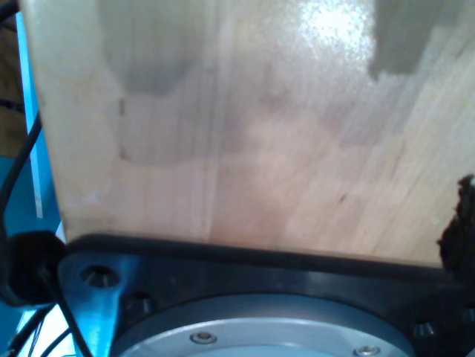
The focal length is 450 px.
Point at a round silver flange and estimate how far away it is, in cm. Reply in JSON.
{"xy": [249, 325], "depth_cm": 13.8}
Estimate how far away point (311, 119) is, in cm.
10.7
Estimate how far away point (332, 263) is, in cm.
14.1
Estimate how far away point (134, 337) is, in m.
0.145
